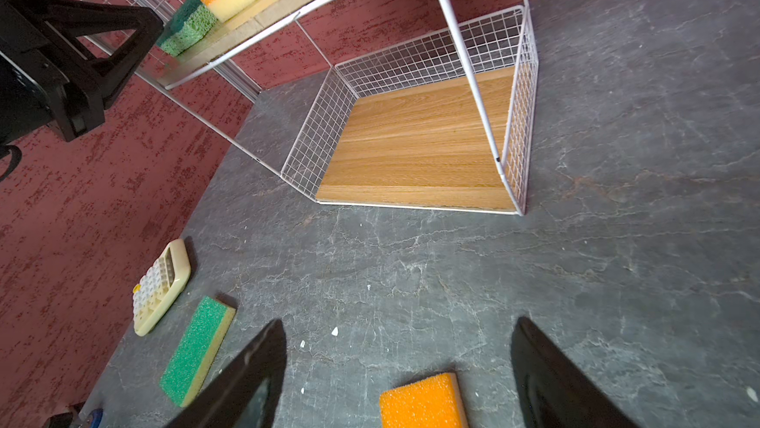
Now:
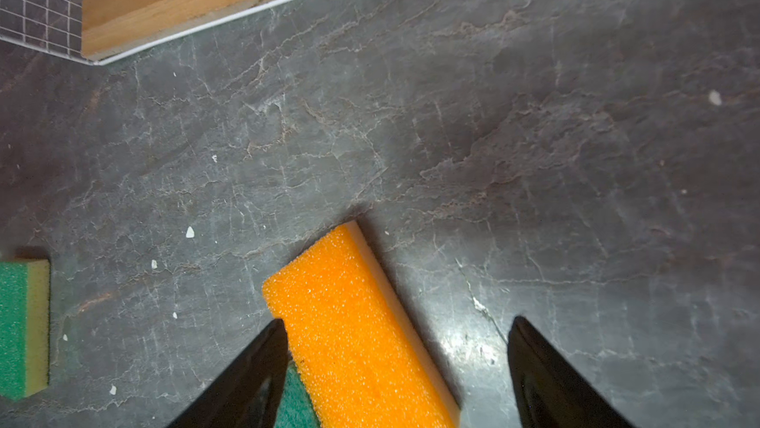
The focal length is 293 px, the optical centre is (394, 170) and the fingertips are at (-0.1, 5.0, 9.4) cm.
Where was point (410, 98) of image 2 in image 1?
[511, 300]
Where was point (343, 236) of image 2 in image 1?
[447, 382]
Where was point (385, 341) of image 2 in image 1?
out of view
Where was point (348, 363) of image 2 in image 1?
out of view
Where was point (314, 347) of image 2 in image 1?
out of view
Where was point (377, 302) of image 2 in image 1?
out of view
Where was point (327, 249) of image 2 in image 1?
[434, 387]
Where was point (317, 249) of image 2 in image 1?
[426, 384]
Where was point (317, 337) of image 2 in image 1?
out of view
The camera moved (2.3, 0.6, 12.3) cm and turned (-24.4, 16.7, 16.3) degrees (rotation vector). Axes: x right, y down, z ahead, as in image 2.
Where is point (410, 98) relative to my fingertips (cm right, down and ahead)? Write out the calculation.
Match in image 1: (511, 300)
Lens distortion: small, but non-square pixels can throw off triangulation
Depth by eye ≈ 17.4 cm
Right of the camera ≈ 0.9 cm
Down from the camera ≈ -4.0 cm
Offset = (right, down, depth) - fingertips = (0.9, -4.0, 17.4) - (-0.1, 5.0, 9.4) = (1.0, -9.0, 8.0) cm
Is that point where the fingertips would close? no
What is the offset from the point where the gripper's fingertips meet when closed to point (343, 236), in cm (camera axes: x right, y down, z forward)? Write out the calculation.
Match in image 1: (447, 382)
Lens distortion: small
Without the rotation = (447, 382) rotated by (24.4, -16.7, -16.3) degrees = (390, 220)
Disparity in x = 390 - 343 = 47 px
Pixels from centre = 390 - 394 = -4 px
Depth = (focal length * move right - pixels from centre * move ahead) / disparity = (293 * 2.3 - (-4) * 12.3) / 47 = (673.9 - (-49.2)) / 47 = 723.1 / 47 = 15.4 cm
Right of the camera ≈ -2.7 cm
Down from the camera ≈ 3.2 cm
Offset = (right, down, depth) - fingertips = (-2.7, 3.2, 15.4) - (-0.1, 5.0, 9.4) = (-2.6, -1.8, 6.0) cm
Is that point where the fingertips would close? no
